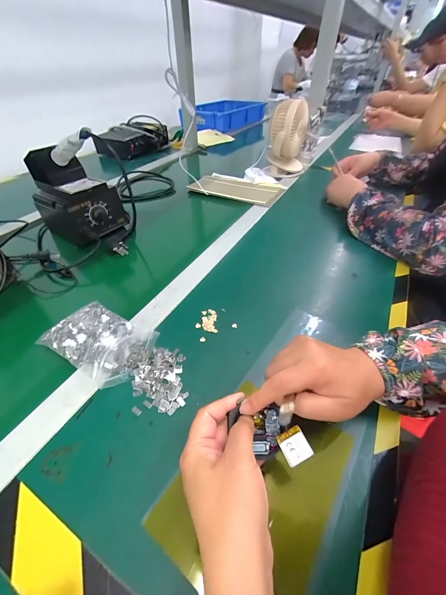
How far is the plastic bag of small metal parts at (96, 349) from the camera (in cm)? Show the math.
Opposite edges: (52, 327), (129, 379)
Real size ~ 12.0 cm
Apparent size = sqrt((129 - 52)**2 + (379 - 327)**2) = 93 px
Focal length ~ 250 px
Depth = focal length * real size / apparent size = 250 * 12.0 / 93 = 32.3 cm
